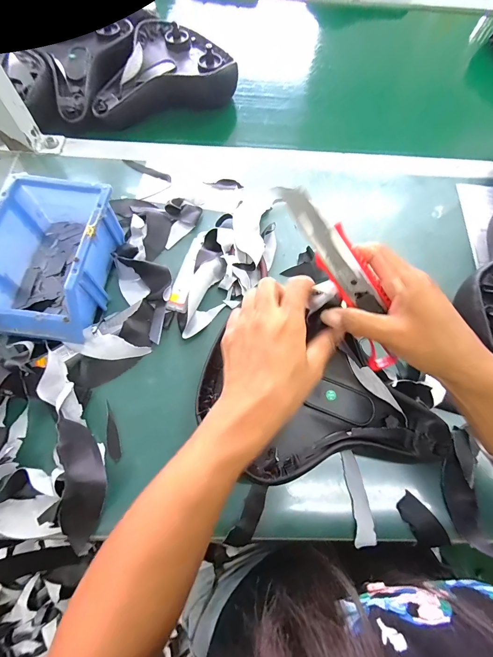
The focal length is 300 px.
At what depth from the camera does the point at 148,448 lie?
31.7 centimetres

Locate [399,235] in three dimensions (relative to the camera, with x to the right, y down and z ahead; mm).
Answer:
(232, -141, 460)

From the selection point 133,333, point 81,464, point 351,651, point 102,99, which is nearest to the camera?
point 351,651

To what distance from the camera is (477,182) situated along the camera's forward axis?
49.1cm

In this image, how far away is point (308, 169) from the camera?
1.537 ft

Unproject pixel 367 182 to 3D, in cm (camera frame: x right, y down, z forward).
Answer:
(18.9, -23.0, 47.4)

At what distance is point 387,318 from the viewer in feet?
0.736

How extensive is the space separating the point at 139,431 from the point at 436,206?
1.722 feet

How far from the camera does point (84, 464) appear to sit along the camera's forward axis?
292 millimetres

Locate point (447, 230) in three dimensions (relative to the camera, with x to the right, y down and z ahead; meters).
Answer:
(0.304, -0.148, 0.457)

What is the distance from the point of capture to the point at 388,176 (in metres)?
0.478

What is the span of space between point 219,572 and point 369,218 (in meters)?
0.544

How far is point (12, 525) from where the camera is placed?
0.286 metres

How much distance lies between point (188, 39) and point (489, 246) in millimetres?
607

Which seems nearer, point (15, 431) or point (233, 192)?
point (15, 431)

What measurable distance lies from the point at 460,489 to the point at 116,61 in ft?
2.492

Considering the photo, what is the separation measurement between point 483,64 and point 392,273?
861mm

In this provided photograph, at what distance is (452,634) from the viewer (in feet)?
0.499

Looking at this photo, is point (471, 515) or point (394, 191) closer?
point (471, 515)

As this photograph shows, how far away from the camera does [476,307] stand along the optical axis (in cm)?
33.5

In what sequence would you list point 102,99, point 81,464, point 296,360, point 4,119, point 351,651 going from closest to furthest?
point 351,651 < point 296,360 < point 81,464 < point 4,119 < point 102,99

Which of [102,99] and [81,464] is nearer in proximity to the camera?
[81,464]

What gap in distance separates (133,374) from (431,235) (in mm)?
466
